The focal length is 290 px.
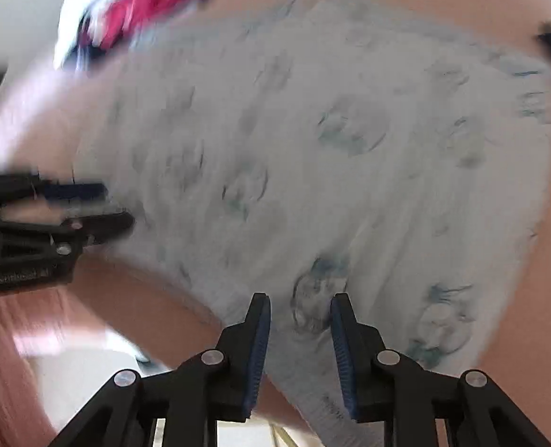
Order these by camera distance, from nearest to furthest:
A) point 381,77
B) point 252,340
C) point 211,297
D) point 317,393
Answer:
point 252,340
point 317,393
point 211,297
point 381,77

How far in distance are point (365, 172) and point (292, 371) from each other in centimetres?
10.9

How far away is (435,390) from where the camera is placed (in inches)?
2.35

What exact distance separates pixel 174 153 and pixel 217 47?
14.3 centimetres

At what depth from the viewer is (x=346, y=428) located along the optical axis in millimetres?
98

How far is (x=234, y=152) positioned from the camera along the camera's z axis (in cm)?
18.2

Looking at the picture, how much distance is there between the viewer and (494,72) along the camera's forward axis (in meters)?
0.168

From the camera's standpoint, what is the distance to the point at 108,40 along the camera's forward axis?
0.332 meters

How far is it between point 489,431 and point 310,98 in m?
0.202

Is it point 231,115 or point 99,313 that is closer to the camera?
point 99,313

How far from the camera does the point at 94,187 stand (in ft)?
0.659

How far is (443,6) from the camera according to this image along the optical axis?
0.754 ft

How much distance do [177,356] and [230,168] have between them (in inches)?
4.47

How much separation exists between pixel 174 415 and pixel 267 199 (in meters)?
0.123

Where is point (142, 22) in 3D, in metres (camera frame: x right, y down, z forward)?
(-0.211, -0.303, 0.334)

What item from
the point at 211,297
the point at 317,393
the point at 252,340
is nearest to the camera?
the point at 252,340

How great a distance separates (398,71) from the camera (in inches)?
7.27

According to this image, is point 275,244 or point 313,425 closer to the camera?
point 313,425

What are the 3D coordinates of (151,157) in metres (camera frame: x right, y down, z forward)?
(-0.093, -0.049, 0.202)

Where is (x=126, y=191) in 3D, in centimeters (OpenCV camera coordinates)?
(-11.0, -2.4, 19.5)

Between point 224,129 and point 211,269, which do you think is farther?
point 224,129

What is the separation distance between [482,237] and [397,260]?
0.048m

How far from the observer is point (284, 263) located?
143 millimetres
